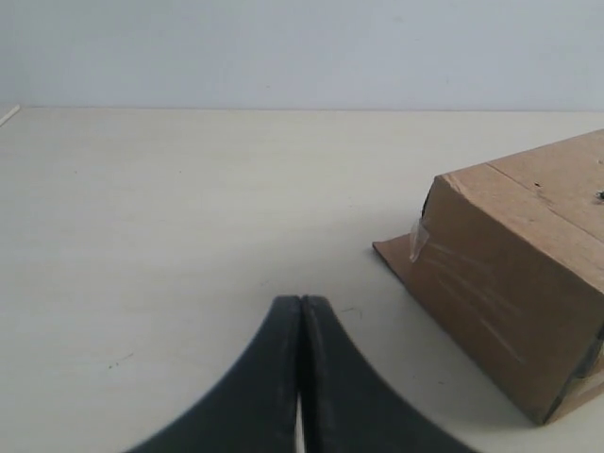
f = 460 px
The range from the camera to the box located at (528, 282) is 9.9 inches.
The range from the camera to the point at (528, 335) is 10.2 inches.
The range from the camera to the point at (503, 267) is 10.4 inches.
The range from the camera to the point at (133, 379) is 11.5 inches.
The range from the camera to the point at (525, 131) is 24.6 inches.
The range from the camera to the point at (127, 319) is 13.0 inches.
